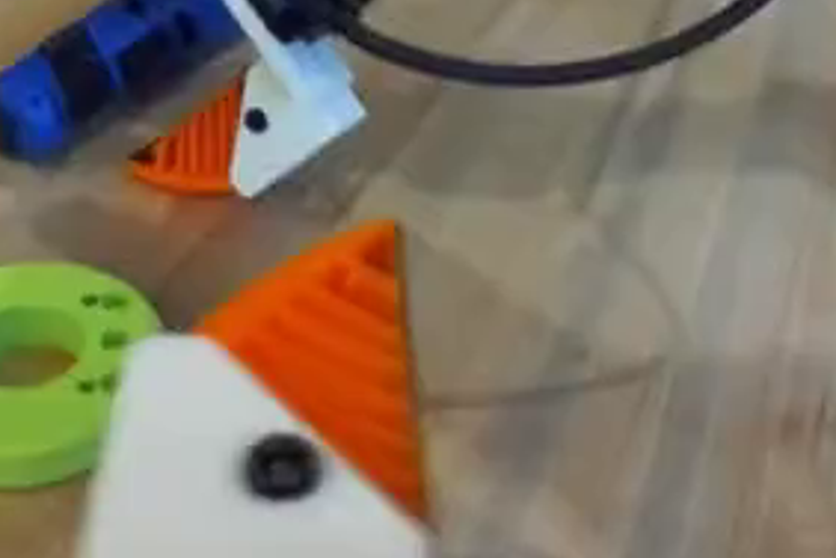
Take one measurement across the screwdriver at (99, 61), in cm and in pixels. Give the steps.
True span: about 5.1 cm
Edge pixels: (72, 21), (135, 114)
Span in pixels = sqrt((135 - 72)^2 + (114 - 21)^2) = 112 px
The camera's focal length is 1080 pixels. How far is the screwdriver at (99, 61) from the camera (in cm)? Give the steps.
Distance = focal length * true span / span in pixels = 1080 * 5.1 / 112 = 49.2 cm
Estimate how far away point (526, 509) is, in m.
0.35
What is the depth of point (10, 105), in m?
0.44
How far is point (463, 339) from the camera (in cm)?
40.5
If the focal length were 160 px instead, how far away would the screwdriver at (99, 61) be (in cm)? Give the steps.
Distance = focal length * true span / span in pixels = 160 * 5.1 / 112 = 7.3 cm
